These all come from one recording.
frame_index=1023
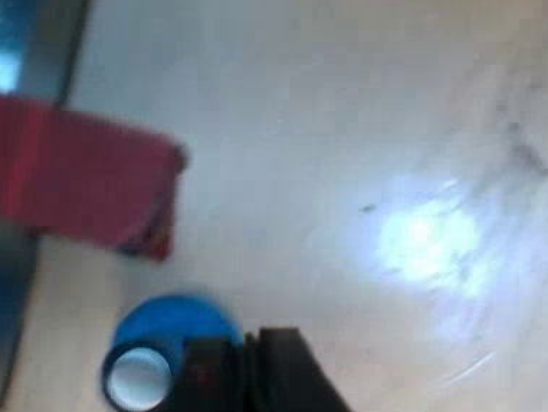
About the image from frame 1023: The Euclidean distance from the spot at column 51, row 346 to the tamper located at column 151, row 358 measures 8.8 cm.
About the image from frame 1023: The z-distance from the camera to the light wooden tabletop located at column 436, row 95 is 32.7 cm.
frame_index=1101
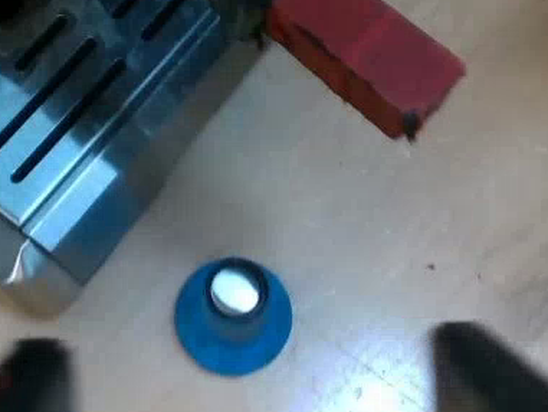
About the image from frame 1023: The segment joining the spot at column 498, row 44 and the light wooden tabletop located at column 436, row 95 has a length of 2.9 cm.
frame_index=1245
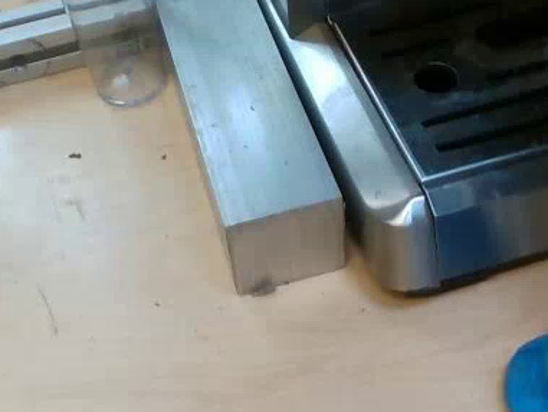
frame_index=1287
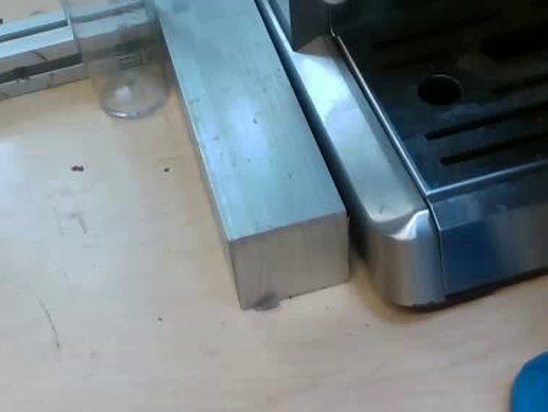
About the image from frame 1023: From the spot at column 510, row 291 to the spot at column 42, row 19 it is 19.0 cm.
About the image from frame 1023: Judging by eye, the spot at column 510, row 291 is 31.7 cm from the camera.
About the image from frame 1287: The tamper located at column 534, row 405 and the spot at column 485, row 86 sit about 13.8 cm from each other.
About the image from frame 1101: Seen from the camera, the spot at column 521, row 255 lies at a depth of 39.6 cm.
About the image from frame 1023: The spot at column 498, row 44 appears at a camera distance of 32.8 cm.
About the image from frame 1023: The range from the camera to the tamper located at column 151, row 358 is 25.5 cm.
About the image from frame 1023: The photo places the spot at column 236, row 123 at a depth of 33.1 cm.
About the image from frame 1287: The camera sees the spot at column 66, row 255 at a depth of 41.9 cm.
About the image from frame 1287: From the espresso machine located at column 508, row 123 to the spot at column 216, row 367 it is 16.1 cm.
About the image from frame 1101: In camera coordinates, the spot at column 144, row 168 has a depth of 35.9 cm.
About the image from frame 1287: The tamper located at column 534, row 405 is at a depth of 33.5 cm.
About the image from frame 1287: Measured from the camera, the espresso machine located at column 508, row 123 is 37.5 cm away.
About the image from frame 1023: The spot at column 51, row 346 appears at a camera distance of 32.8 cm.
